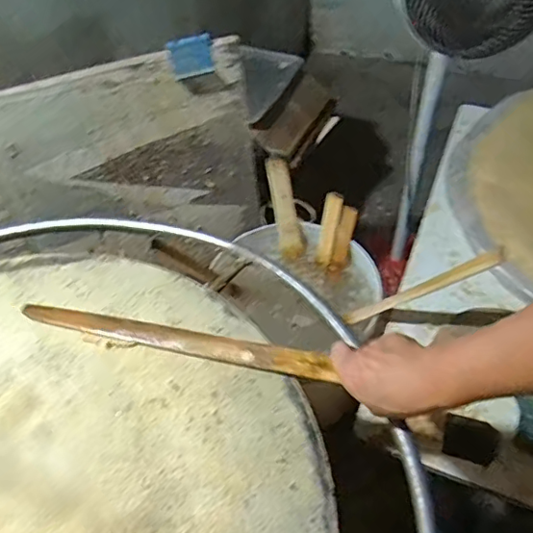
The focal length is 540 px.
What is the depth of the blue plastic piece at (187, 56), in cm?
83.9
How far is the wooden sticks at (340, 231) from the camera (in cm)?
92.7
